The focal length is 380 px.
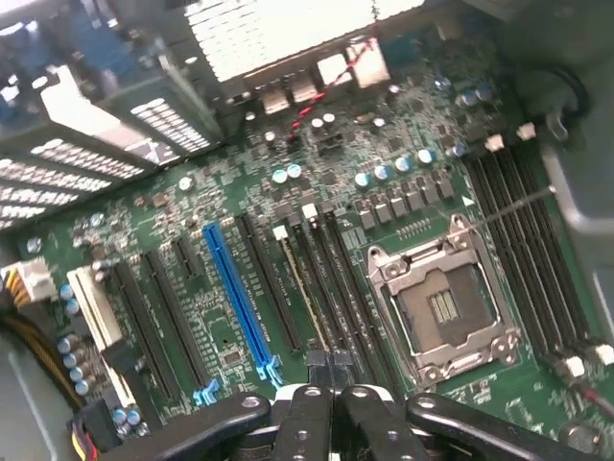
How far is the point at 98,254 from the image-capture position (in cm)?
22.9

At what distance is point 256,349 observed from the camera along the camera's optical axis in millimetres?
225

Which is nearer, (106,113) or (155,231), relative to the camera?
(106,113)

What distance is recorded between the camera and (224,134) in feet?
0.737

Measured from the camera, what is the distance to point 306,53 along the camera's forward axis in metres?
0.194

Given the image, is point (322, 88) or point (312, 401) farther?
point (322, 88)

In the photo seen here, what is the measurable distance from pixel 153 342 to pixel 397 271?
15.3cm

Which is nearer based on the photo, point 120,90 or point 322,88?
point 120,90

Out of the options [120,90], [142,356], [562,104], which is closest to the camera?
[120,90]

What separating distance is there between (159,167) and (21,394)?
0.145 meters

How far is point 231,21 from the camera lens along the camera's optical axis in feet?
0.474

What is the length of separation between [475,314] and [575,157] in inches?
4.27

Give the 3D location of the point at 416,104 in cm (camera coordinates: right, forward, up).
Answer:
(6.8, 23.2, 8.1)

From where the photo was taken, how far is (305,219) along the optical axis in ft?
0.743

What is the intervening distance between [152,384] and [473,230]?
221 millimetres

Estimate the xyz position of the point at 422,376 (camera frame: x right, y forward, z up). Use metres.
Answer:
(0.072, 0.233, -0.088)

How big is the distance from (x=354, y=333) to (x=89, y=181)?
17.2 cm

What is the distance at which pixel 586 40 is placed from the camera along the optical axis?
7.00 inches

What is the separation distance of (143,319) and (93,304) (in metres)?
0.029

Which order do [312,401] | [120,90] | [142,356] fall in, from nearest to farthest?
[312,401]
[120,90]
[142,356]

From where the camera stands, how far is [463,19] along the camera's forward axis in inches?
8.33

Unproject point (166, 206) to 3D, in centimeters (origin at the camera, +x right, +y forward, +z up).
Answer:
(-8.5, 23.1, 1.8)

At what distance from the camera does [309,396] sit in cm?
10.4
